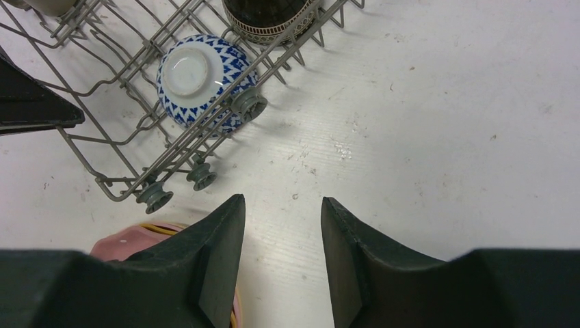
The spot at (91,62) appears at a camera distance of 38.9 cm.
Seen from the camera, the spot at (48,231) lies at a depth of 38.7 cm.
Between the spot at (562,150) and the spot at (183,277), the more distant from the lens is the spot at (562,150).
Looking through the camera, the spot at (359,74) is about 32.1 cm away.
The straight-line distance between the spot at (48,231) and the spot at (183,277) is 44.4 cm.
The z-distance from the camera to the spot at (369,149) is 31.5 cm.
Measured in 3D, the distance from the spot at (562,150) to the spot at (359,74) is 20.7 cm.
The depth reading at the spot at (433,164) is 30.1 cm.
